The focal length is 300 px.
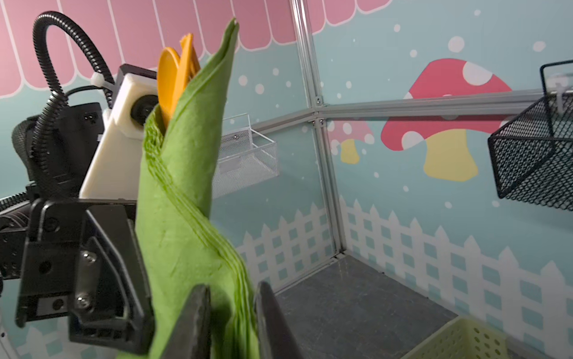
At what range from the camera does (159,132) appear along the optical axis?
130 millimetres

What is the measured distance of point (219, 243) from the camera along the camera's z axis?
10.1 cm

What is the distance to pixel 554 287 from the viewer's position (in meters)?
0.626

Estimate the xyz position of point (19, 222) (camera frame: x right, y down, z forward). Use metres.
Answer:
(-0.234, 0.037, 0.236)

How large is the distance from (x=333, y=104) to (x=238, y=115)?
0.281m

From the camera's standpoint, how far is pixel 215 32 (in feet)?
2.440

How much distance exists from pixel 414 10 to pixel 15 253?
2.433 ft

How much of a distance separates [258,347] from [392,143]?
0.758 metres

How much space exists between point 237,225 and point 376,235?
388 mm

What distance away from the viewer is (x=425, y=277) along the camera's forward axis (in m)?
0.841

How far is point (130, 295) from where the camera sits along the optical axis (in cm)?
12.2

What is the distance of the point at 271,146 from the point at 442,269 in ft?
1.527

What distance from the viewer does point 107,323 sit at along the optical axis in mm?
135

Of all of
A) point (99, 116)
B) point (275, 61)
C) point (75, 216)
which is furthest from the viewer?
point (275, 61)

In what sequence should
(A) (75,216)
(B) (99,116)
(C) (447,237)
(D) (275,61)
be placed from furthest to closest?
(D) (275,61) → (C) (447,237) → (B) (99,116) → (A) (75,216)

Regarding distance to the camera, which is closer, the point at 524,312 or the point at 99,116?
the point at 99,116

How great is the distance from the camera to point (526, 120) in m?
0.526

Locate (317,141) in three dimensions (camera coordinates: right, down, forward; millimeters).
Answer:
(88, -116, 958)

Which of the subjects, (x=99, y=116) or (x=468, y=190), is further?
(x=468, y=190)

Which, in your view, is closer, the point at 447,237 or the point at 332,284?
the point at 447,237

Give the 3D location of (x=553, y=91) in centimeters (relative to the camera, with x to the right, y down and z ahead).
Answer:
(38.0, -12.6, 50.4)

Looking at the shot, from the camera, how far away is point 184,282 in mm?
105

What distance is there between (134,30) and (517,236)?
0.873 m
